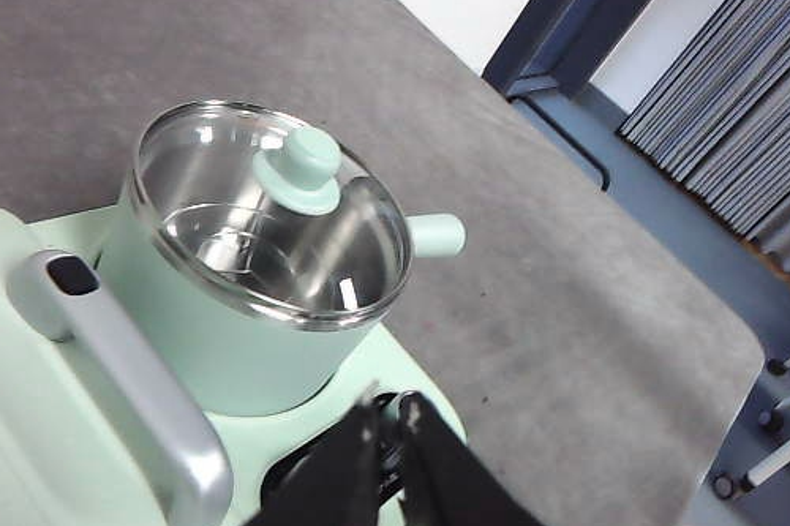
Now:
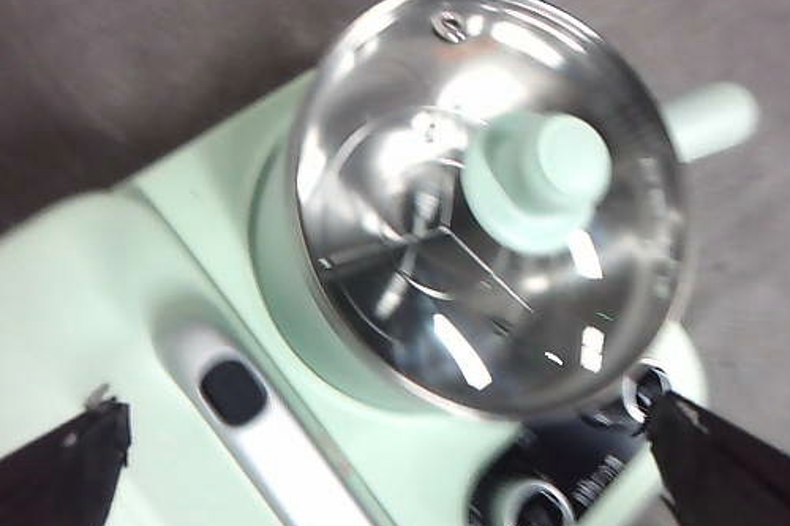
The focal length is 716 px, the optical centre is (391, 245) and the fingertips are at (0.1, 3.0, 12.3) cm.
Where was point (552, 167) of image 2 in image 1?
[306, 142]
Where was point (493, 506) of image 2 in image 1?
[282, 480]
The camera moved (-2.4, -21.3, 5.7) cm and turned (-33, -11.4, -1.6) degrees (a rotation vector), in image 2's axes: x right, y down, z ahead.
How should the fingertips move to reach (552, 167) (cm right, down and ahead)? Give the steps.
In image 1: (306, 142)
Lens distortion: small
Corrected for the turn = (306, 142) rotated by (33, 11.4, 1.6) degrees = (460, -382)
Shift in y = -382 − 167 = -549 px
Pixels from centre = -382 − 245 = -627 px
Depth = (focal length × move down − pixels from centre × move ahead) ÷ shift = (716 × (-21.3) − (-627) × 5.7) ÷ (-549) = (-15250.8 − (-3573.9)) ÷ (-549) = -11676.9 ÷ (-549) = 21.3 cm
Right of the camera = (x − centre x) × depth ÷ focal length = (552 − 391) × 21.3 ÷ 716 = 4.8 cm
Down from the camera = (y − centre y) × depth ÷ focal length = (167 − 245) × 21.3 ÷ 716 = -2.3 cm
From the fingertips = (right, down, depth) − fingertips = (4.8, -2.3, 21.3) − (0.1, 3.0, 12.3) = (4.7, -5.3, 9.0) cm
Between the fingers? no
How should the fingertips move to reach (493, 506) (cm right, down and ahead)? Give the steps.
In image 1: (282, 480)
Lens distortion: small
Corrected for the turn = (282, 480) rotated by (33, 11.4, 1.6) degrees = (429, 53)
Shift in y = 53 − 506 = -453 px
Pixels from centre = 53 − 245 = -192 px
Depth = (focal length × move down − pixels from centre × move ahead) ÷ shift = (716 × (-21.3) − (-192) × 5.7) ÷ (-453) = (-15250.8 − (-1094.4)) ÷ (-453) = -14156.4 ÷ (-453) = 31.3 cm
Right of the camera = (x − centre x) × depth ÷ focal length = (493 − 391) × 31.3 ÷ 716 = 4.5 cm
Down from the camera = (y − centre y) × depth ÷ focal length = (506 − 245) × 31.3 ÷ 716 = 11.4 cm
From the fingertips = (right, down, depth) − fingertips = (4.5, 11.4, 31.3) − (0.1, 3.0, 12.3) = (4.4, 8.4, 19.0) cm
Between the fingers? no
